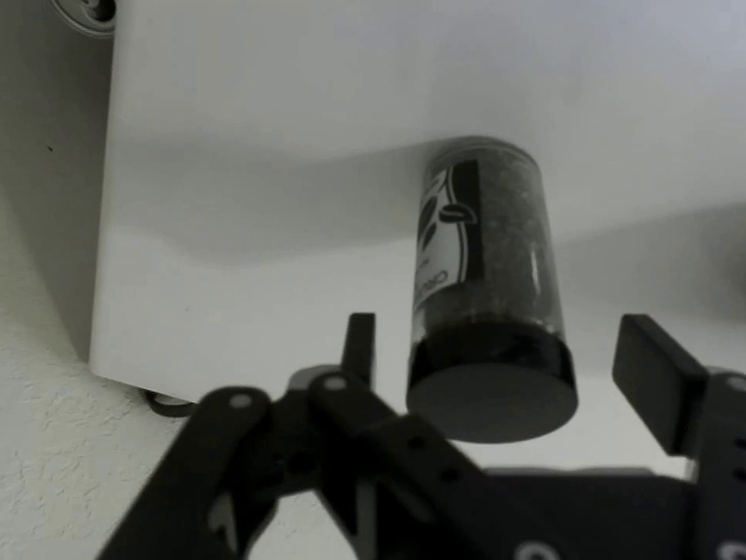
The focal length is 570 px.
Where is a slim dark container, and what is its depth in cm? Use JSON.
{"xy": [491, 292], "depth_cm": 14.8}
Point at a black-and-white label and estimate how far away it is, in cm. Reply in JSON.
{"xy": [458, 234], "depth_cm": 16.4}
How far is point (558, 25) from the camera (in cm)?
16.0
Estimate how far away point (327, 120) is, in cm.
19.1
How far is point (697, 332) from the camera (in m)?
0.26
